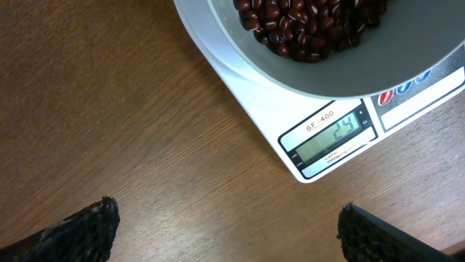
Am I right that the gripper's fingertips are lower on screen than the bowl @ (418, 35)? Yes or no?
Yes.
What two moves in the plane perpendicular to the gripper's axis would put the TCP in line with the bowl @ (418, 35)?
Right: 8.6 cm, up: 6.5 cm.
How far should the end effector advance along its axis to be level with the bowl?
4.6 cm.
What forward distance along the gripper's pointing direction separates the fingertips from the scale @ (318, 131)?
9.1 cm.
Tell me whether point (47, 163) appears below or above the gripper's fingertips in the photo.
Above.
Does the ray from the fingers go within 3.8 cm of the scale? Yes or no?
No.
